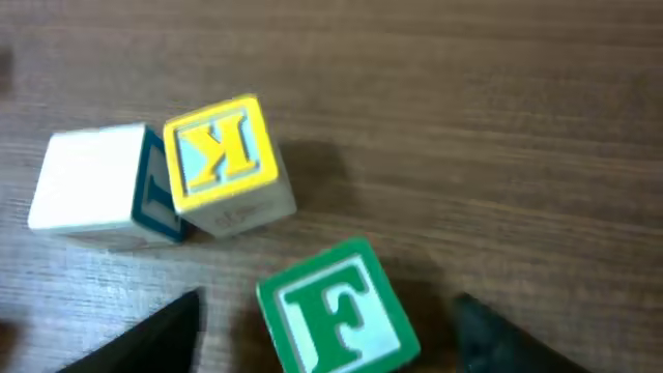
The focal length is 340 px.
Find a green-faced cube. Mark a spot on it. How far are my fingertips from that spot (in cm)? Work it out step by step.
Where the fingertips would meet: at (327, 309), depth ≈ 9.5 cm
Green-faced cube: at (339, 325), depth ≈ 7.7 cm
Forward = object depth - fingertip depth = 7.7 - 9.5 = -1.8 cm
Right of the fingertips ≈ 0.3 cm
Down from the fingertips ≈ -0.3 cm
Straight-line distance = √(forward² + right² + down²) = √((-1.8)² + 0.3² + (-0.3)²) = 1.8 cm
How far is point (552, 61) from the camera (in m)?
0.136
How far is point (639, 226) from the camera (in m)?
0.110
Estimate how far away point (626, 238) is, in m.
0.108
